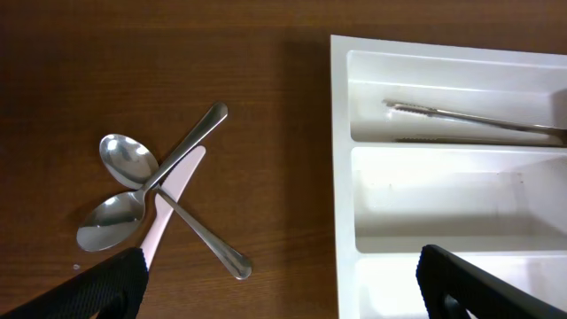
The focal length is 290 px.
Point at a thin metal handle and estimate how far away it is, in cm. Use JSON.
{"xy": [235, 261], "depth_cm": 28.4}
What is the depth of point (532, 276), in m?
0.310
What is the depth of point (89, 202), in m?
0.281
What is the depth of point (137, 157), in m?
0.285
